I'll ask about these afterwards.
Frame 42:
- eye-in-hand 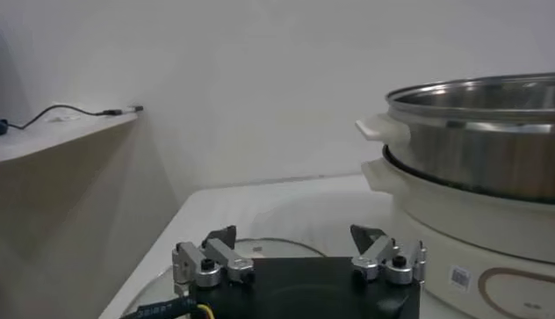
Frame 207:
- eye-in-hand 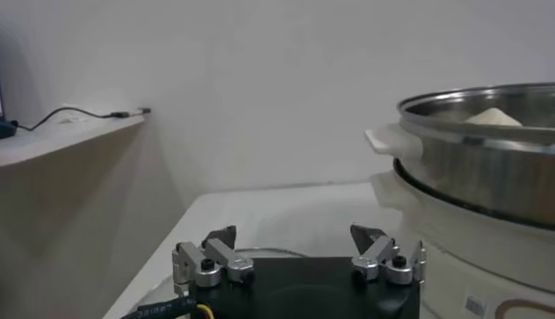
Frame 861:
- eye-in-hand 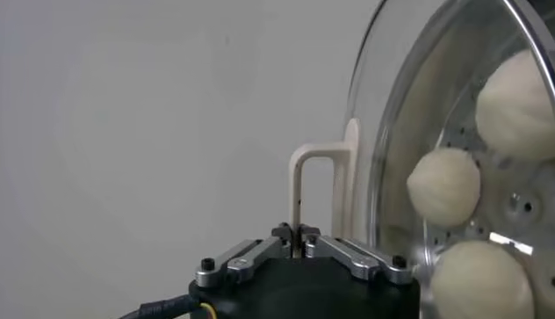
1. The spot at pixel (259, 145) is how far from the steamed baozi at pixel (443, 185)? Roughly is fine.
0.35 meters.
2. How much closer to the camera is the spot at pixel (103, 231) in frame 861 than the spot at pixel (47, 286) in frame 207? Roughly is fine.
0.31 meters.
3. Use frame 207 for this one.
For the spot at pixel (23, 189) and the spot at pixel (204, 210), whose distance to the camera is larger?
The spot at pixel (23, 189).
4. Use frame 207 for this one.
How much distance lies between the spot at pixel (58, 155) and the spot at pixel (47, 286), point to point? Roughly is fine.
0.46 meters.
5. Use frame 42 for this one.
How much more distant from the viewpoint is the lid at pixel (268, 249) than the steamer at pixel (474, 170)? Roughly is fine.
0.21 meters.
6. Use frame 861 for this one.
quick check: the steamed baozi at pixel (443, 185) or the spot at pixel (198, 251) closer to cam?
The steamed baozi at pixel (443, 185).
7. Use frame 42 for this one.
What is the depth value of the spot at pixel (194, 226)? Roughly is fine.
0.57 meters.
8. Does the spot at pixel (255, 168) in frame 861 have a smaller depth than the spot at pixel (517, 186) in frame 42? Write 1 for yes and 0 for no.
0
